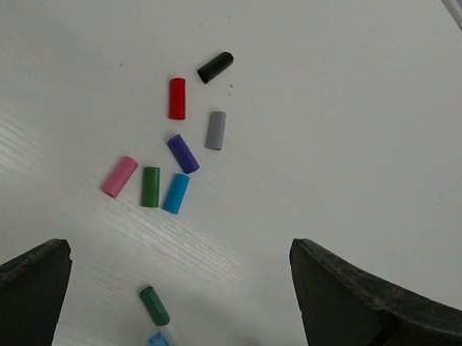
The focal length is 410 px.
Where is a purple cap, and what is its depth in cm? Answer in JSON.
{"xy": [182, 153], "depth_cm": 30.9}
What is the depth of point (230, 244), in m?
0.342
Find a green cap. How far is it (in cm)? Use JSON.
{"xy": [150, 186], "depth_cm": 29.9}
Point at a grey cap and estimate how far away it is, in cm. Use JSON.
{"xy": [215, 130], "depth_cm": 32.3}
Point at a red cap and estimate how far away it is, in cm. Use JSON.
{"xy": [177, 98], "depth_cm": 30.5}
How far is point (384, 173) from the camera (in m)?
0.433
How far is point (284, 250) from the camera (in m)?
0.371
